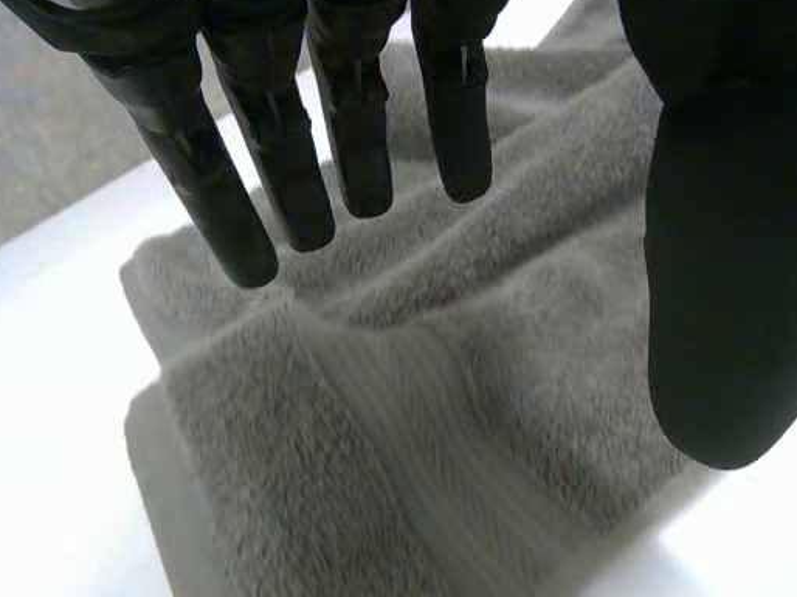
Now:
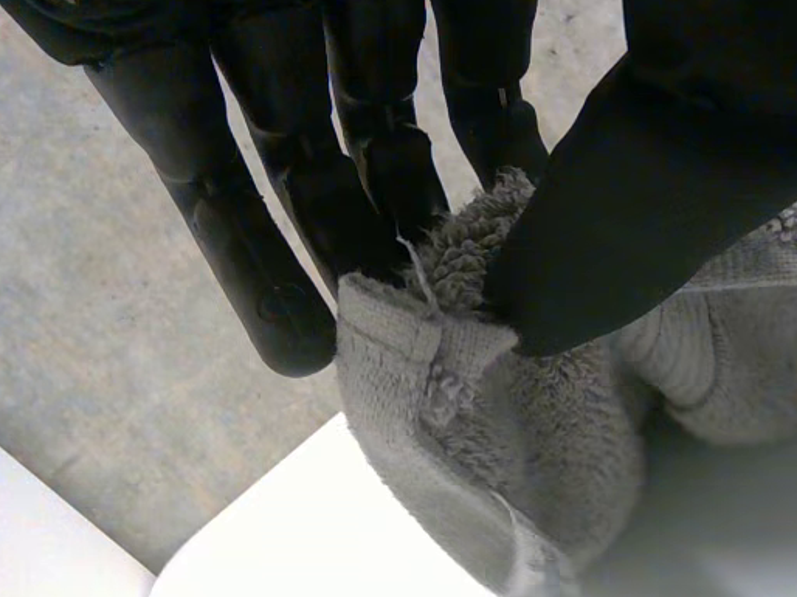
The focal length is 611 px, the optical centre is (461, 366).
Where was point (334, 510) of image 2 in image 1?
[61, 291]
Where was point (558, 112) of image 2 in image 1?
out of view
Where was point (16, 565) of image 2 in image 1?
out of view
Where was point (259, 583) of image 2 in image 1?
out of view
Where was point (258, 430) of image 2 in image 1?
out of view
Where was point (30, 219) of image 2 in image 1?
out of view
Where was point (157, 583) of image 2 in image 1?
out of view
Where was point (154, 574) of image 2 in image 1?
out of view
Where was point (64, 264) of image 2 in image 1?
out of view
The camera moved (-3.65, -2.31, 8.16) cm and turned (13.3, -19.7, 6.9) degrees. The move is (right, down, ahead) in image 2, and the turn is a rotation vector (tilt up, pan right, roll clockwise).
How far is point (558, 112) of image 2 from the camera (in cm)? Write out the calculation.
In image 1: out of view, so can't triangulate
Depth ≈ 64.9 cm
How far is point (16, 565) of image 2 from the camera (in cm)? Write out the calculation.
In image 1: out of view, so can't triangulate
Depth ≈ 47.5 cm
